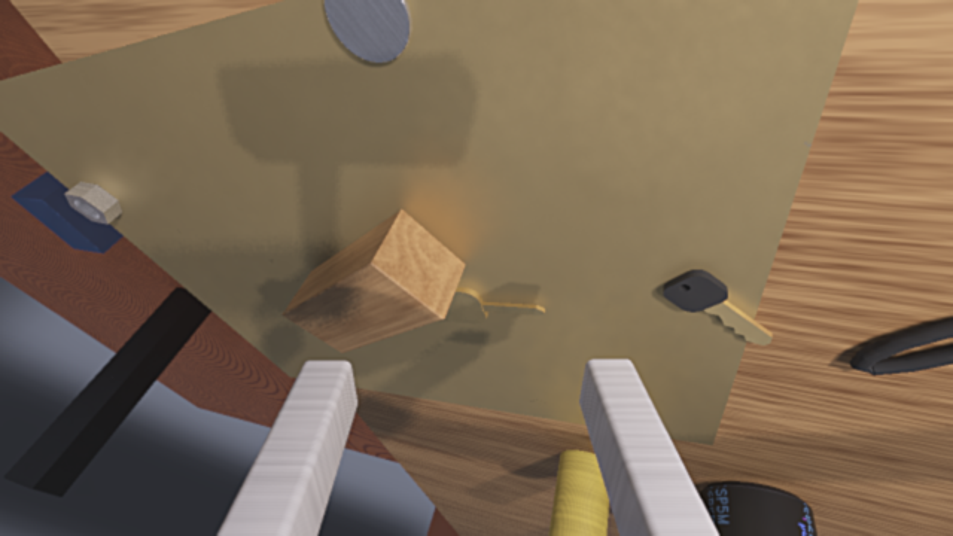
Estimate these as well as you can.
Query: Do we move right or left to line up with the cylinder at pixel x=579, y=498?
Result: From what I can see, right.
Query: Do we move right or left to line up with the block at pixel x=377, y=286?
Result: From what I can see, left.
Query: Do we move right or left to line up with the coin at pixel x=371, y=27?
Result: From what I can see, left.
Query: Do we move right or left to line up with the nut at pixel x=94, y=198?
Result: From what I can see, left.
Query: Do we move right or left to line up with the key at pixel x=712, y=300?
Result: From what I can see, right.
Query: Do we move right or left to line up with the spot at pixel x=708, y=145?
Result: From what I can see, right.
